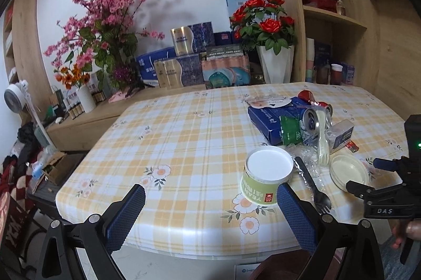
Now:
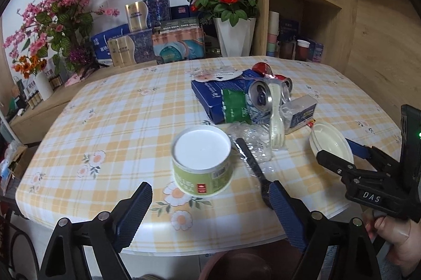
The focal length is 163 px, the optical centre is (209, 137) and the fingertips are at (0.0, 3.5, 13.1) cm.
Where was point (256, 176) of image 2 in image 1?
[311, 188]
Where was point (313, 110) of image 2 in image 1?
[351, 132]
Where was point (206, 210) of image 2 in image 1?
[270, 217]
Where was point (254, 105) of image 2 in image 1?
[307, 129]
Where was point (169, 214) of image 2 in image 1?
[239, 220]
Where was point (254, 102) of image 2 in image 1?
[307, 127]
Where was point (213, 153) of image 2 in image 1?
[279, 168]
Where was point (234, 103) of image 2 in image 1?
[290, 128]
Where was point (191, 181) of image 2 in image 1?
[261, 191]
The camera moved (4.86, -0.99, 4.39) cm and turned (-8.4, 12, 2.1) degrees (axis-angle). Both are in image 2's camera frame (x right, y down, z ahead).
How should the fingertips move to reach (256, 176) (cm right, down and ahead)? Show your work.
In image 1: (311, 188)
Lens distortion: too large to triangulate
Depth ≈ 21.2 cm
Right of the camera ≈ 6.5 cm
Down from the camera ≈ 5.4 cm
From the fingertips = (right, down, depth) - fingertips = (6.5, 5.4, 21.2) - (0.0, 3.5, 13.1) = (6.5, 1.9, 8.1) cm
Between the fingers? no
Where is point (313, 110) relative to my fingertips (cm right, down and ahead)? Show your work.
In image 1: (351, 132)
Lens distortion: too large to triangulate
Depth ≈ 24.8 cm
Right of the camera ≈ 18.9 cm
Down from the camera ≈ -5.0 cm
From the fingertips = (right, down, depth) - fingertips = (18.9, -5.0, 24.8) - (0.0, 3.5, 13.1) = (18.9, -8.5, 11.7) cm
Between the fingers? no
